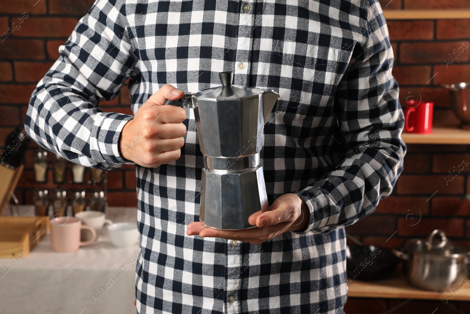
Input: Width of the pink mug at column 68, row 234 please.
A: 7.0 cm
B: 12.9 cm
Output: B
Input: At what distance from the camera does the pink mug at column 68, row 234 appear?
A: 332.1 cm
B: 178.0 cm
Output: B
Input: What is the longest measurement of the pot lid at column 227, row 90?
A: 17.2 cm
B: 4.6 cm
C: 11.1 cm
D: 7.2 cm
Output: C
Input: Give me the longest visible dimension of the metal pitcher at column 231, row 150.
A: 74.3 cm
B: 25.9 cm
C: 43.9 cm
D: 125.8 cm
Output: B
